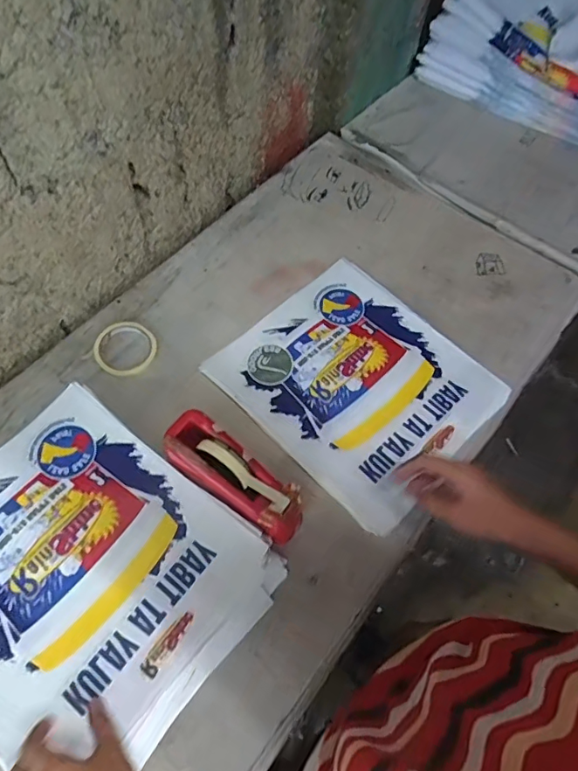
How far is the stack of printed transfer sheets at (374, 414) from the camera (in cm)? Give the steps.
Endpoints: (230, 343), (408, 514)
Actual span ≈ 39.1 cm
Span in the image = √((408 − 230)² + (514 − 343)²) = 247 px
Focal length ≈ 500 px
Depth = focal length × actual span ÷ span in the image = 500 × 39.1 ÷ 247 = 79.1 cm
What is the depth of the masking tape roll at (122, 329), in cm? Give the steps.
Endpoints: (92, 350), (157, 350)
Actual span ≈ 10.5 cm
Span in the image = 157 − 92 = 65 px
Depth = focal length × actual span ÷ span in the image = 500 × 10.5 ÷ 65 = 80.8 cm
